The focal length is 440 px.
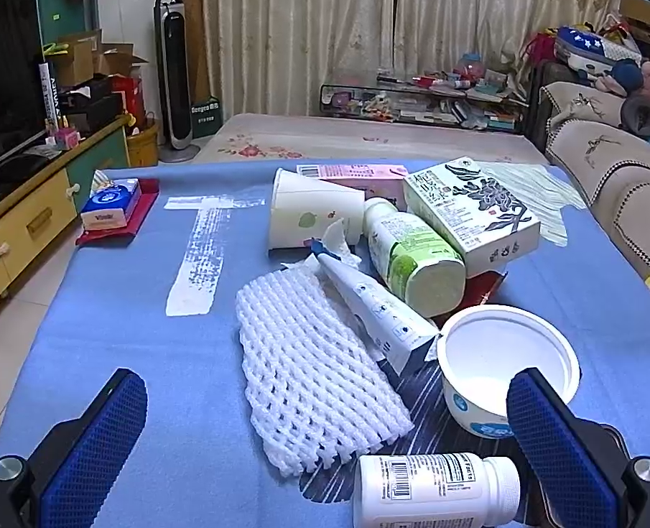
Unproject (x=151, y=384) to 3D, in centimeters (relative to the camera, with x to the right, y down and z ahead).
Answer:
(-12.7, 8.9, 30.0)

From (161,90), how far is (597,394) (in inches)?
100.59

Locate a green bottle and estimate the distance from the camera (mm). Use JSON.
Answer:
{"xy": [414, 259], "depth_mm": 299}

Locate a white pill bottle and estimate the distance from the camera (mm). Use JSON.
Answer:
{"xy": [432, 496], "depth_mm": 176}

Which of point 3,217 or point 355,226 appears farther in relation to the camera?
point 3,217

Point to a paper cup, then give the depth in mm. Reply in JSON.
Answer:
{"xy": [310, 212], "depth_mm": 409}

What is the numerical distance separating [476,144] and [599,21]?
1.40m

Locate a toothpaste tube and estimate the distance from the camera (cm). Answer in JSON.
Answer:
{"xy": [375, 306], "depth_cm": 29.3}

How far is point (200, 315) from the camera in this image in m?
0.36

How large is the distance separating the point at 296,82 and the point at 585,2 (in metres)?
2.08

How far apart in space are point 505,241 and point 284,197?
0.20m

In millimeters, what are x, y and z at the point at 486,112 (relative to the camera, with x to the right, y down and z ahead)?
(977, -908, 2439)

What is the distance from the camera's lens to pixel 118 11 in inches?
79.54

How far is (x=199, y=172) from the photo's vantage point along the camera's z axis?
0.54 metres

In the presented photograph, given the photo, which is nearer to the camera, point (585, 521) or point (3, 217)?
point (585, 521)

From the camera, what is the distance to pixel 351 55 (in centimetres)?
269.0

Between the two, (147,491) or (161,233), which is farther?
(161,233)

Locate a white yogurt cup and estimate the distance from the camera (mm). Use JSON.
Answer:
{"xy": [504, 363], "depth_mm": 275}

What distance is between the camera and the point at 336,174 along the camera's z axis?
472mm

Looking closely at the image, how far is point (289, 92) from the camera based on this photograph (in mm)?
2796

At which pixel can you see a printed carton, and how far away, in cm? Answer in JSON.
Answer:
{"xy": [472, 209], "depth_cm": 32.4}

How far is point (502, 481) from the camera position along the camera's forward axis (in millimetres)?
182

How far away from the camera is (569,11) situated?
7.367 feet
